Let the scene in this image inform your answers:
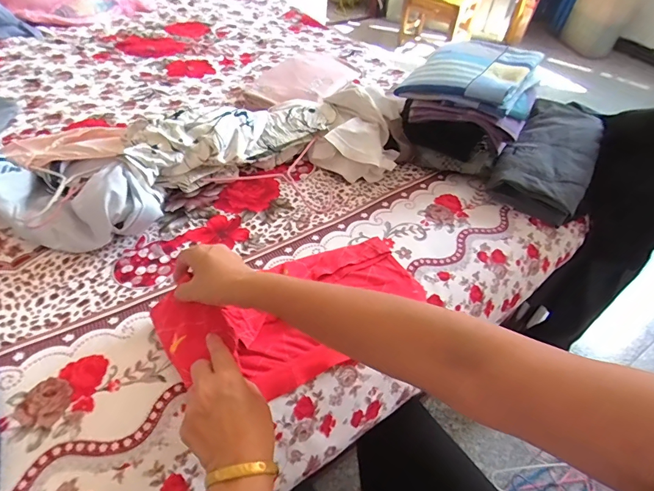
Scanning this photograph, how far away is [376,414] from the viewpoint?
49.8 centimetres

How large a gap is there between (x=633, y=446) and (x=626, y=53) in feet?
8.489

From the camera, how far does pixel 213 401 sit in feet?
1.144

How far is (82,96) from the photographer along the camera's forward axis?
856mm

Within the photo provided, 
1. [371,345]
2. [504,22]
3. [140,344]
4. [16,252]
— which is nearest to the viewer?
[371,345]

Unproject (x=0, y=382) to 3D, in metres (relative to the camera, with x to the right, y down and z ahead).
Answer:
(-0.343, 0.144, 0.426)

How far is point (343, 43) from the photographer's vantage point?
3.804 ft

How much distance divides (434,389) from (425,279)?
0.812ft

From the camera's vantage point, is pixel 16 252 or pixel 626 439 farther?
pixel 16 252

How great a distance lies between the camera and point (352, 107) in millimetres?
754

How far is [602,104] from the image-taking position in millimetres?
2124

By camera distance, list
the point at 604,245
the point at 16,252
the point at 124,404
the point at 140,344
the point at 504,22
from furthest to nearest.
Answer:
1. the point at 504,22
2. the point at 604,245
3. the point at 16,252
4. the point at 140,344
5. the point at 124,404

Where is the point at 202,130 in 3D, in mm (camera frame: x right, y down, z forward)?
(-188, -172, 611)

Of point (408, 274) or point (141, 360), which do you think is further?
point (408, 274)

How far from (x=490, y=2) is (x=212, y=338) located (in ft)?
7.390

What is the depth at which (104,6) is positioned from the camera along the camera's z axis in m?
1.128

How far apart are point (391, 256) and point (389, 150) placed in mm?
235

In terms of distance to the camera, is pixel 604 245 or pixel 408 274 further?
pixel 604 245

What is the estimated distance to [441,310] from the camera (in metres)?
0.344

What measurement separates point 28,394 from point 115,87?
70.4cm

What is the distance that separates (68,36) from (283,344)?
1042 millimetres

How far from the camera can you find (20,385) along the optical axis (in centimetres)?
42.6

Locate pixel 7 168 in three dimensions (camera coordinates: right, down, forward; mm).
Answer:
(-487, -117, 617)
